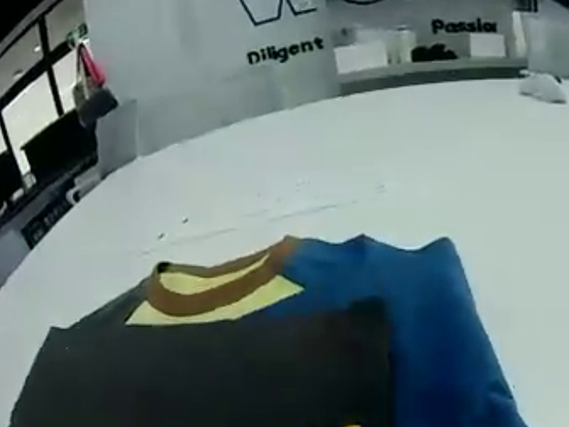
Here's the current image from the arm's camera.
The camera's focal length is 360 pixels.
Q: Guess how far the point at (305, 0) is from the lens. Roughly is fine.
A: roughly 217 cm
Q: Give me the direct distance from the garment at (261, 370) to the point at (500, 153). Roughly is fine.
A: roughly 34 cm
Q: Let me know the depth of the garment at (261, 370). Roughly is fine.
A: roughly 17 cm
